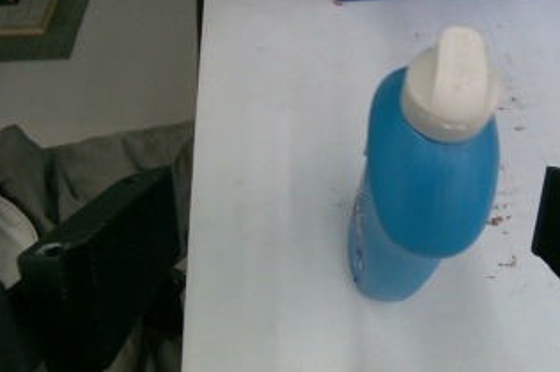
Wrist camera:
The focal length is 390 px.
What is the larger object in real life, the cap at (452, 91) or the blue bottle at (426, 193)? The blue bottle.
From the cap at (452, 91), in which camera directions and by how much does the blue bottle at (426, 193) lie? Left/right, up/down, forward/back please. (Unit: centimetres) Left by 0.4 centimetres; down by 3.4 centimetres; forward by 1.6 centimetres.
